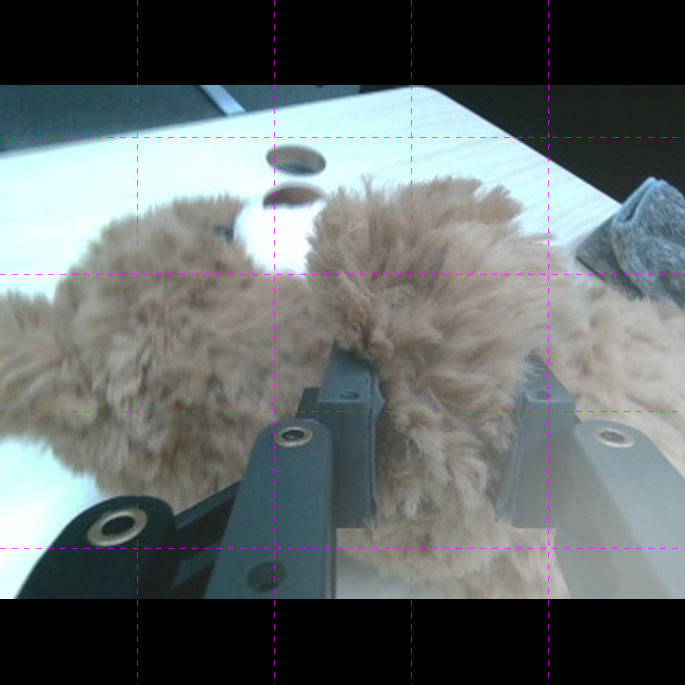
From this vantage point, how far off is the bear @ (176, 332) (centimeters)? ~12 cm.
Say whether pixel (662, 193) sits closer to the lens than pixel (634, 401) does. No.
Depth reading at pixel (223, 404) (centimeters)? ~11 cm.
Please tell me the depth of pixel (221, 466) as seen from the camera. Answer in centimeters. ~11 cm.
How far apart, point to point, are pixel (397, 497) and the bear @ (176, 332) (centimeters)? ~7 cm.
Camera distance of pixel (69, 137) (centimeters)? ~149 cm.
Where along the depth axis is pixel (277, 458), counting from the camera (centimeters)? ~7 cm.
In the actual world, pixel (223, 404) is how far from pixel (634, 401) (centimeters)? ~10 cm.
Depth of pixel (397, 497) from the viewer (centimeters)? ~9 cm.
